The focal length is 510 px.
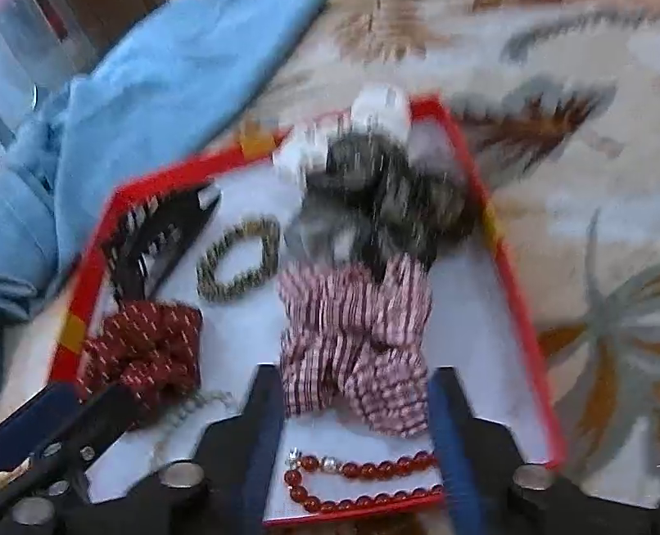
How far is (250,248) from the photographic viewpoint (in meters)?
0.312

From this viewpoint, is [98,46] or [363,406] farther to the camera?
[98,46]

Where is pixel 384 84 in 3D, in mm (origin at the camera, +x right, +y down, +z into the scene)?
(46, -158, 414)

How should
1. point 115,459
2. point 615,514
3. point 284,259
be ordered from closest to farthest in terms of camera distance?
point 615,514 < point 115,459 < point 284,259

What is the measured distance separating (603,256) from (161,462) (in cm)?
25.1

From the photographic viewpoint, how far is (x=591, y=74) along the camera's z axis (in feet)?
1.096

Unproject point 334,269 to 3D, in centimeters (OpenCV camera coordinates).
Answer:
(0.2, 0.1, 23.4)

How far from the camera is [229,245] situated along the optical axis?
0.320 meters

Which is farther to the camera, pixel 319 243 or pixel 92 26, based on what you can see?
pixel 92 26

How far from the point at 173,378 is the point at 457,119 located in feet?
0.857

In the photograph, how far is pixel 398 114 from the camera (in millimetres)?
296

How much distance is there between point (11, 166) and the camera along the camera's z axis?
498 millimetres

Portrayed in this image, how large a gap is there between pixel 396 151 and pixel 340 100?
180 mm

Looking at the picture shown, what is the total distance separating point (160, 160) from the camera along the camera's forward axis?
1.380ft

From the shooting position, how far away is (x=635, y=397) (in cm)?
18.5

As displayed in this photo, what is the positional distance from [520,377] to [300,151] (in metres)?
0.190

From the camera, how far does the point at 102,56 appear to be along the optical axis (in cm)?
102.1

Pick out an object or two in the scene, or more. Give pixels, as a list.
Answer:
- red bead bracelet [365,471]
